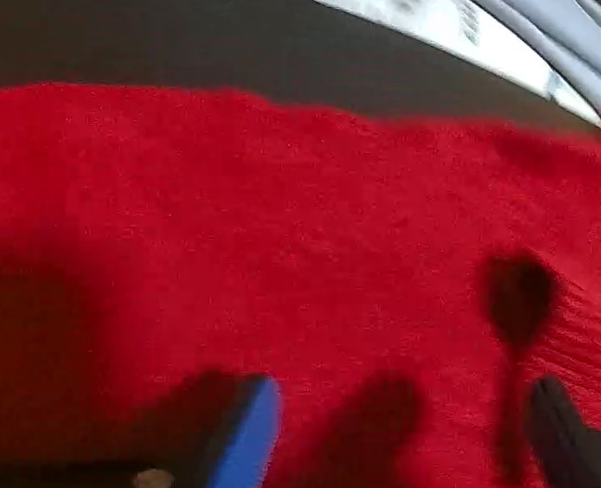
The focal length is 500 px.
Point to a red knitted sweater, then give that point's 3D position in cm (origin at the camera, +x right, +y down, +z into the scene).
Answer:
(320, 234), at (0.7, -0.3, 17.0)

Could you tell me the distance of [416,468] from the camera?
0.129 m

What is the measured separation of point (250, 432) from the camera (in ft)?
0.332

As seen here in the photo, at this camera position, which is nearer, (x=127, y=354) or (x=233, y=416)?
(x=233, y=416)

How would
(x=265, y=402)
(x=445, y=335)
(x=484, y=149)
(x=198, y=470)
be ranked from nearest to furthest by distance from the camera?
(x=198, y=470)
(x=265, y=402)
(x=445, y=335)
(x=484, y=149)

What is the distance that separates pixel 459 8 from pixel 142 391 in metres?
0.559

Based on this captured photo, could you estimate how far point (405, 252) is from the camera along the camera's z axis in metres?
0.173

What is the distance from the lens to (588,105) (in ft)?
1.666

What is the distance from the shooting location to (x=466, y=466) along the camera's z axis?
13.1cm

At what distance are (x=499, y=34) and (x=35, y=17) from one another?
0.498 meters

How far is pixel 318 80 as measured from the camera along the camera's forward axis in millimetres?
240

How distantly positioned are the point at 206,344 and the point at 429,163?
4.66 inches

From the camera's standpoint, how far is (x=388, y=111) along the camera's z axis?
0.773ft

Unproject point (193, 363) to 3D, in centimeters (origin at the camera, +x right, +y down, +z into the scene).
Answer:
(-3.1, 3.4, 13.7)

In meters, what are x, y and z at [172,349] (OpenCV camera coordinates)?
(-0.038, 0.030, 0.138)

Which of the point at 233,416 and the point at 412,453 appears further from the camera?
the point at 412,453

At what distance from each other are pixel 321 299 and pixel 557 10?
0.582 meters

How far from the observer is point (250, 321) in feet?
0.485
